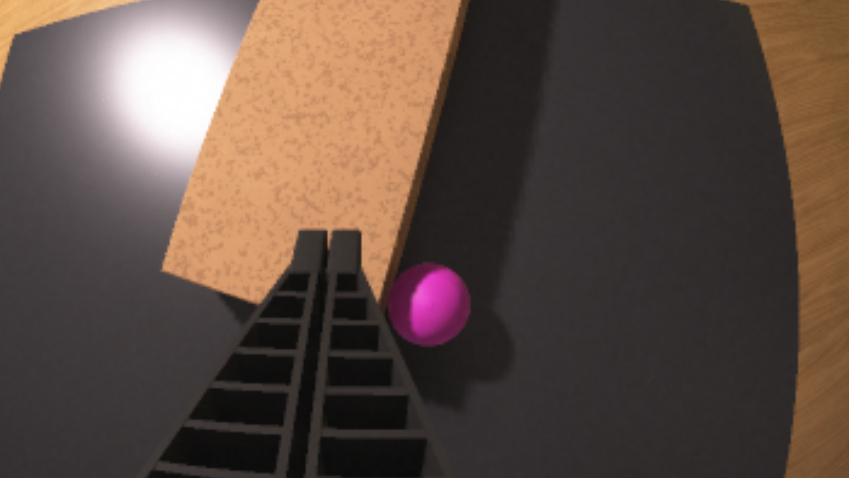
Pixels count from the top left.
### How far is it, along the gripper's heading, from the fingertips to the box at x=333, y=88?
11.7 cm.

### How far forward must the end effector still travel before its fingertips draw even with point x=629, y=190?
11.7 cm.

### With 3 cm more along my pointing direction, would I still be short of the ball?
Yes.

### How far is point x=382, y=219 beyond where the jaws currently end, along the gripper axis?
7.4 cm.

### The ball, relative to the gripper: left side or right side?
Right.

